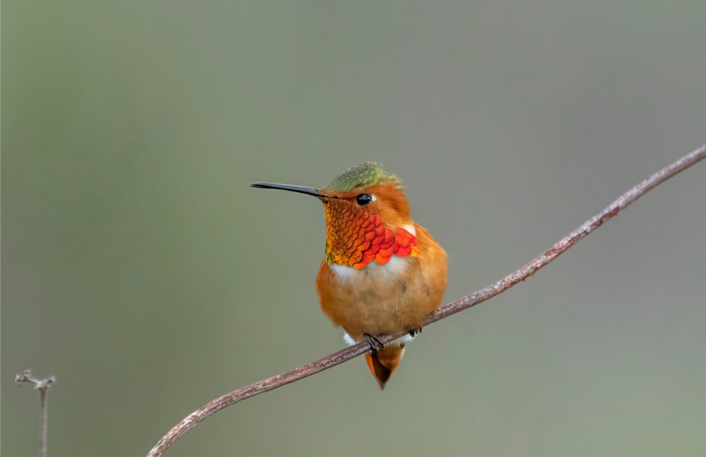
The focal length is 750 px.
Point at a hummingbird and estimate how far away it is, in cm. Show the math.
Pixel: (376, 263)
Opposite edges: (351, 168), (389, 378)
Size in the image = sqrt((389 - 351)**2 + (378 - 168)**2) = 213 px
Real size ~ 4.6 cm
Depth = focal length * real size / size in the image = 750 * 4.6 / 213 = 16.2 cm
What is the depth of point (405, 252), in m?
0.163
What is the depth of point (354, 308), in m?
0.165
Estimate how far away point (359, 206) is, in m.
0.154
